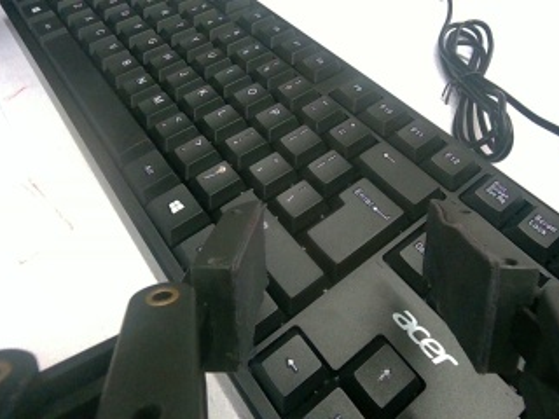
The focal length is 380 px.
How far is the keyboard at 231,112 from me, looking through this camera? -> Along the camera's viewing axis, the keyboard at 231,112 is 0.173 meters out.
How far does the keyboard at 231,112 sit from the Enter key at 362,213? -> distance from the Enter key at 362,213 to the keyboard at 231,112 is roughly 0.078 meters
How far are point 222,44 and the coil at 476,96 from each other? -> Point 222,44 and the coil at 476,96 are 0.135 meters apart.
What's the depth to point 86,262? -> The distance between the camera and point 86,262 comes out to 0.158 meters.
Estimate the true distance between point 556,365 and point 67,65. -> Point 556,365 and point 67,65 are 0.240 meters apart.
